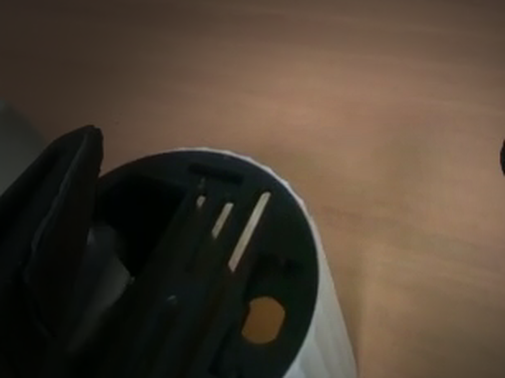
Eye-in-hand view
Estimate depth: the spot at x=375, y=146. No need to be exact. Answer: around 52 cm
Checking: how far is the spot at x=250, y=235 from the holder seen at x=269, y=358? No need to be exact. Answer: around 6 cm
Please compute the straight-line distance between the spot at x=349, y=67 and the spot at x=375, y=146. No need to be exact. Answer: around 12 cm
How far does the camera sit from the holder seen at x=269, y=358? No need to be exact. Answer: around 22 cm
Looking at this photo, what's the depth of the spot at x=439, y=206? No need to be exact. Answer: around 47 cm
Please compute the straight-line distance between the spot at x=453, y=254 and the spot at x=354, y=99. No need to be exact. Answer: around 20 cm
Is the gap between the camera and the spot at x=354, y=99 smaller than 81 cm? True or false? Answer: true
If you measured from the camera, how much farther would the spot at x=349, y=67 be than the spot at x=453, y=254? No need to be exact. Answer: around 16 cm
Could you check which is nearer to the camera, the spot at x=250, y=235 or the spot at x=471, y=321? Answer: the spot at x=250, y=235
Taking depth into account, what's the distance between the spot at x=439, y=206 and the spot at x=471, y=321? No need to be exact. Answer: around 11 cm
